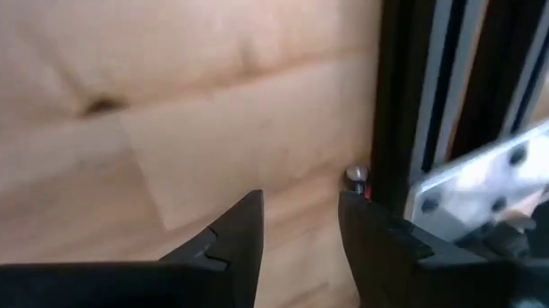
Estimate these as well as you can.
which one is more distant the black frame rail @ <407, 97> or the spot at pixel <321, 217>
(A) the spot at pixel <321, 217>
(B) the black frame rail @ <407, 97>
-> (A) the spot at pixel <321, 217>
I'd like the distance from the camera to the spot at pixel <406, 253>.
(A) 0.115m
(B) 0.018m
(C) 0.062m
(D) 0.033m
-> (C) 0.062m
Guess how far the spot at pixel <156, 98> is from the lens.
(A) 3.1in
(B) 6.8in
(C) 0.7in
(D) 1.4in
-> (A) 3.1in
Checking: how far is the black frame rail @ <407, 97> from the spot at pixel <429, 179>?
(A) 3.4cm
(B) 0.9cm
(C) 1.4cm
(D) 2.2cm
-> (A) 3.4cm
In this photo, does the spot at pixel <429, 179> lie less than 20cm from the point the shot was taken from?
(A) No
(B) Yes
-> (B) Yes
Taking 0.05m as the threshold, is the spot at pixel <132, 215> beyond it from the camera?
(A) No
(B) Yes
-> (B) Yes
